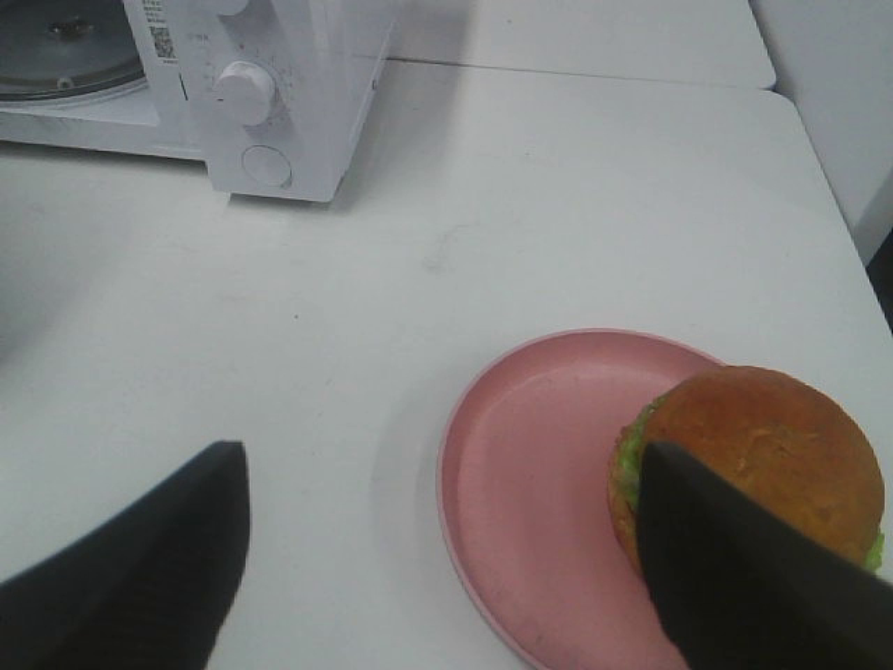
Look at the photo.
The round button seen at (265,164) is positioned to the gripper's left.
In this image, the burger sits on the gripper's right.
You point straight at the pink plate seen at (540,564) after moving 5.1 cm right and 17.5 cm down.
